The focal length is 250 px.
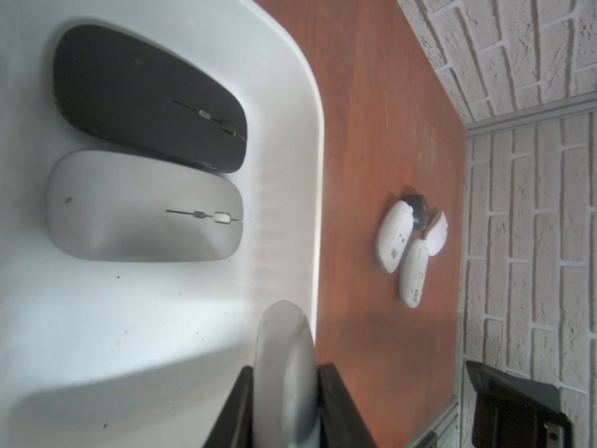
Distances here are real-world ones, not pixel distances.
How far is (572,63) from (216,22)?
30.08 inches

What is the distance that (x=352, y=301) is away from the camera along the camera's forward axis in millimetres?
331

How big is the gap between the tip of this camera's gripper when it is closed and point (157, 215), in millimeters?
105

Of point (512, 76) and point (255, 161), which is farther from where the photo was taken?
point (512, 76)

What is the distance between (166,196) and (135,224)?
0.022 metres

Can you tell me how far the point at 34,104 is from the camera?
119mm

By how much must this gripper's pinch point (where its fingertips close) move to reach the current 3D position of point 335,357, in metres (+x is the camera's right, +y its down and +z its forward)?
(0.048, 0.100, 0.211)

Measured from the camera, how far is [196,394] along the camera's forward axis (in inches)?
6.77

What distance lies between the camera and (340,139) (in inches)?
12.48

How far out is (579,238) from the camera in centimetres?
60.5

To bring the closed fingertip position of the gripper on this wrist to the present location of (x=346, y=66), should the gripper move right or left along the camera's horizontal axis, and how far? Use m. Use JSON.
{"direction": "right", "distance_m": 0.064}

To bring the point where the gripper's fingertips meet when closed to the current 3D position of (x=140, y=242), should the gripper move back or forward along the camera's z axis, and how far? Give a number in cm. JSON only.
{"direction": "forward", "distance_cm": 4.0}

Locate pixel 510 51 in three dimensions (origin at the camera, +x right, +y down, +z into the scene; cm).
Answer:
(43.3, -32.9, 53.9)

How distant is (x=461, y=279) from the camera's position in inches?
29.71

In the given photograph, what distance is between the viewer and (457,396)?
69.7 centimetres

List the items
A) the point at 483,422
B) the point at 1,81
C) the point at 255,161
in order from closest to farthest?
the point at 1,81, the point at 255,161, the point at 483,422

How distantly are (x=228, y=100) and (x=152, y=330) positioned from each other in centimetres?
15.5

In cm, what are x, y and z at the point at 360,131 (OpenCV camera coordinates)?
(8.4, -11.7, 34.9)

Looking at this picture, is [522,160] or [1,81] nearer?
[1,81]

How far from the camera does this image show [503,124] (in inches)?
28.47

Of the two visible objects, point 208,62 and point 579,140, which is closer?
point 208,62

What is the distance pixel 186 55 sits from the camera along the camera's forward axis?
16.2cm

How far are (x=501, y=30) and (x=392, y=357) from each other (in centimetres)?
60.1

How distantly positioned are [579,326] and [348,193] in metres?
0.672

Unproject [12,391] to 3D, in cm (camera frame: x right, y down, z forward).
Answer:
(-13.6, 7.4, 11.1)

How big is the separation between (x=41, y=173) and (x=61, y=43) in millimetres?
59

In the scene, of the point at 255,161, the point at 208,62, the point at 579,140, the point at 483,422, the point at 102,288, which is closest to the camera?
the point at 102,288
